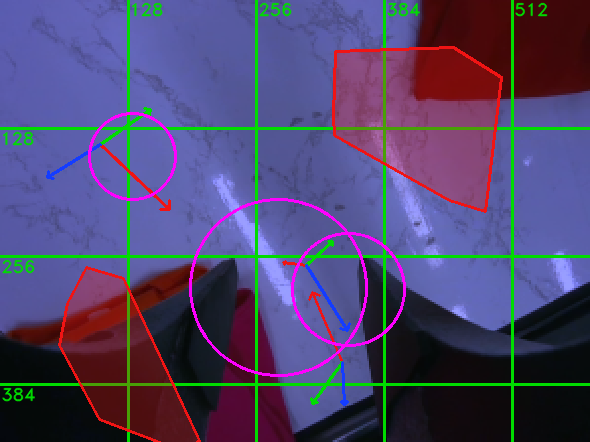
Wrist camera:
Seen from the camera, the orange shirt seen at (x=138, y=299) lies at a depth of 0.334 m.
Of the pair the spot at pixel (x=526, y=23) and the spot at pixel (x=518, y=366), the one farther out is the spot at pixel (x=526, y=23).
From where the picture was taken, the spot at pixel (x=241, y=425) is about 0.334 m away.
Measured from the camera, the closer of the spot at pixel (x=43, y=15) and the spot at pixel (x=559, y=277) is the spot at pixel (x=43, y=15).
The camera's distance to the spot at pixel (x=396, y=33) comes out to 0.322 m.
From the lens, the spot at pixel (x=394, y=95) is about 0.335 m away.
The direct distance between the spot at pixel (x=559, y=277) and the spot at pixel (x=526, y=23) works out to 0.270 m.
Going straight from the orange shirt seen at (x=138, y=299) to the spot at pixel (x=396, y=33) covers 0.339 m.
